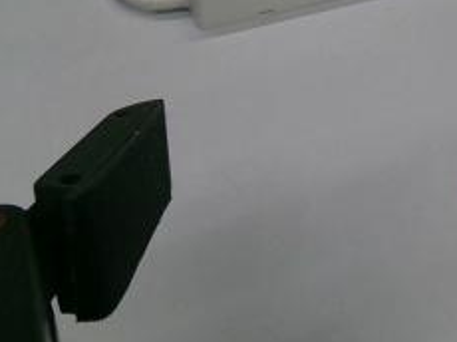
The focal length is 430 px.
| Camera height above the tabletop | 6.5 inches |
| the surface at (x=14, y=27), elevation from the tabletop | 0.0 inches |
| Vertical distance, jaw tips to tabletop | 3.0 inches |
